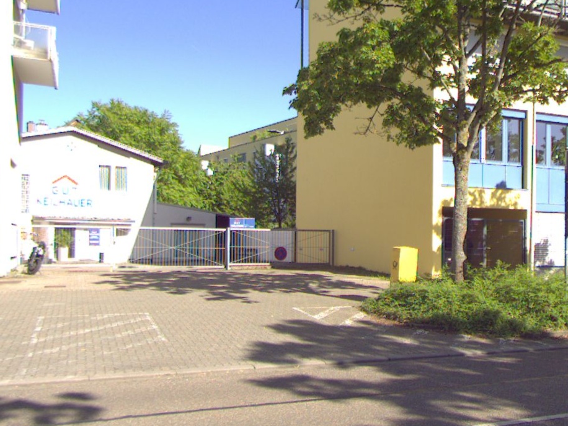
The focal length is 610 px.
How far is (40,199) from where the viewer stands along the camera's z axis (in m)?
36.5

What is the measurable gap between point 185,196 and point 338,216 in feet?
84.2

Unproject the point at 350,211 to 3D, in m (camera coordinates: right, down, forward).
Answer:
(2.92, -0.08, 26.27)

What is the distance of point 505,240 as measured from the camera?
22201 mm

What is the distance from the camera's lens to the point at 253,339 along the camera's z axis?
964 centimetres

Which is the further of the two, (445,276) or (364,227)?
(364,227)

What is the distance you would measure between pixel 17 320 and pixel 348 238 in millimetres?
16818

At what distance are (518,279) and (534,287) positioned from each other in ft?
1.25

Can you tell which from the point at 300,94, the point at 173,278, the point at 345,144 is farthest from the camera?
the point at 345,144

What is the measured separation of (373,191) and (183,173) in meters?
30.0

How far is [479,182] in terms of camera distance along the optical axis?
2072 cm

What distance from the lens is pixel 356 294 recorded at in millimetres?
15370

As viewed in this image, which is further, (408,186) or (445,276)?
(408,186)

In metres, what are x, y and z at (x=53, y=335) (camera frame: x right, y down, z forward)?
(-3.55, 1.84, 9.86)

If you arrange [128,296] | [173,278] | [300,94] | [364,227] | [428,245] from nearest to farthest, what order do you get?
1. [300,94]
2. [128,296]
3. [173,278]
4. [428,245]
5. [364,227]

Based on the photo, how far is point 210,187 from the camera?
5619 cm

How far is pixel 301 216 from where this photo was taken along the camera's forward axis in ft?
106

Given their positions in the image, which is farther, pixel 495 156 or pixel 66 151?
pixel 66 151

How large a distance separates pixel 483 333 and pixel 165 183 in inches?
1650

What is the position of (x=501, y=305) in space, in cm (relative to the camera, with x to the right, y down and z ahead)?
(400, 163, 1084)

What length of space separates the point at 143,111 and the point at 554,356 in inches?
1817

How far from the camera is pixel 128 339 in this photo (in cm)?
968

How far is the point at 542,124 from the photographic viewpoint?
72.1 feet
